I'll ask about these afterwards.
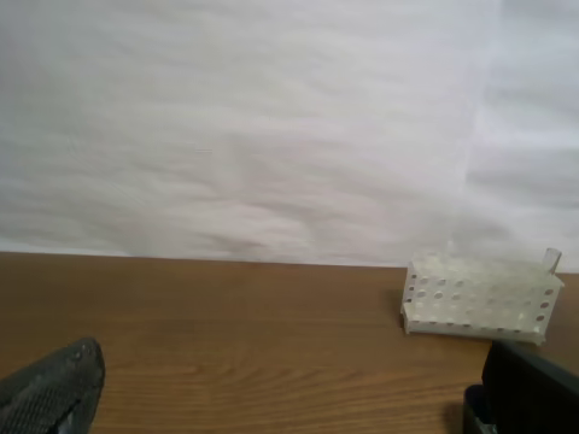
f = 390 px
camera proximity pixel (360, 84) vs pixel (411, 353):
Pixel (411, 353).
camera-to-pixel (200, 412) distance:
38.2 cm.
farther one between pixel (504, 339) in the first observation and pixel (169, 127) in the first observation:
Pixel (169, 127) in the first observation.
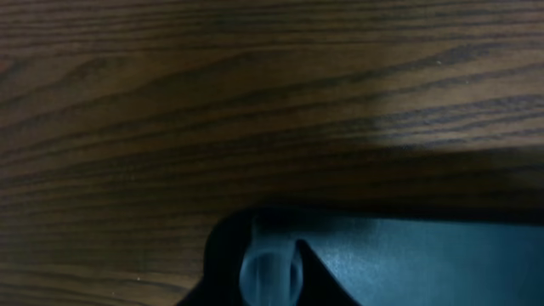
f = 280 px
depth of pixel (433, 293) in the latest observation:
13.6 cm.
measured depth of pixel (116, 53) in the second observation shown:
14.9 cm.
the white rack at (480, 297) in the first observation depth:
49.6 cm.
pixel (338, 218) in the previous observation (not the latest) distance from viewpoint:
65.9 cm.
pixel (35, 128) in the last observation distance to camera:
16.0 cm.
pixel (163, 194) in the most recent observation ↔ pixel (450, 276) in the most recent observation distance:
15.3 cm.
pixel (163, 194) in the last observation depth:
15.2 cm.
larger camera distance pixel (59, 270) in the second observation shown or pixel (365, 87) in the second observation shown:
Pixel (59, 270) in the second observation shown.
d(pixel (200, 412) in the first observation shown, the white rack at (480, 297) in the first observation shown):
36.2 cm.
